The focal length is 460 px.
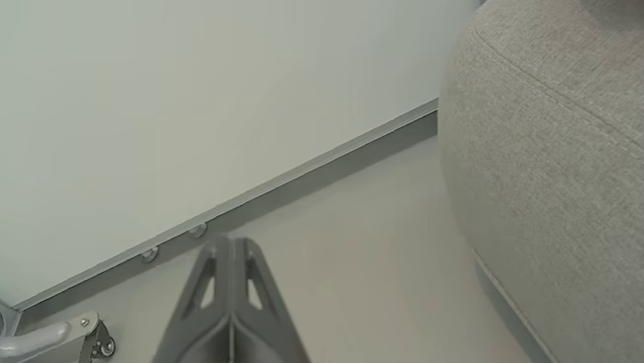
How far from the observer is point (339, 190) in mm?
783

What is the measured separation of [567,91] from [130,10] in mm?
471

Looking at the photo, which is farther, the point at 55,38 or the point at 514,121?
the point at 55,38

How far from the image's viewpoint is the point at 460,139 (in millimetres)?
382

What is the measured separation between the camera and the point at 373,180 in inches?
30.28

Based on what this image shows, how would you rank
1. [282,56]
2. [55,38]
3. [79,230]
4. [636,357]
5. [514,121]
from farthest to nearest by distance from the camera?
[79,230], [282,56], [55,38], [514,121], [636,357]

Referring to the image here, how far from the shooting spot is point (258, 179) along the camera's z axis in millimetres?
736

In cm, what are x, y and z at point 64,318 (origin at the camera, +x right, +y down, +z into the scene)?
(-50.6, 27.4, 80.5)

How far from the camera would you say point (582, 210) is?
0.876ft

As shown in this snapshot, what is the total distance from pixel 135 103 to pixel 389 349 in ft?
1.51

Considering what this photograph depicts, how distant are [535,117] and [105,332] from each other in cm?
67.7

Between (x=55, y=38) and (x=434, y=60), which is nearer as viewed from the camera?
(x=55, y=38)

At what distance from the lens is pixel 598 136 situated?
26.2cm

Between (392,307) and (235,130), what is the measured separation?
1.071 ft

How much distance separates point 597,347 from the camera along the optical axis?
0.29 metres

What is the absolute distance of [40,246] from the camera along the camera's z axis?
0.70 metres

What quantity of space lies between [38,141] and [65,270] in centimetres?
27.7

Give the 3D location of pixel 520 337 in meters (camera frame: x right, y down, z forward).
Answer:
(0.206, 0.166, 0.524)

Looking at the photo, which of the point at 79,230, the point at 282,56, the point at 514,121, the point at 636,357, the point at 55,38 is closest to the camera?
the point at 636,357

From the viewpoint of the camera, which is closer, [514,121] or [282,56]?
[514,121]

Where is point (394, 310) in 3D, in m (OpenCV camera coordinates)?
(0.088, 0.161, 0.591)

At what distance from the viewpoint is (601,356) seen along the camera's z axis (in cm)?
28.4

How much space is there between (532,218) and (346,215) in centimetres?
43.9
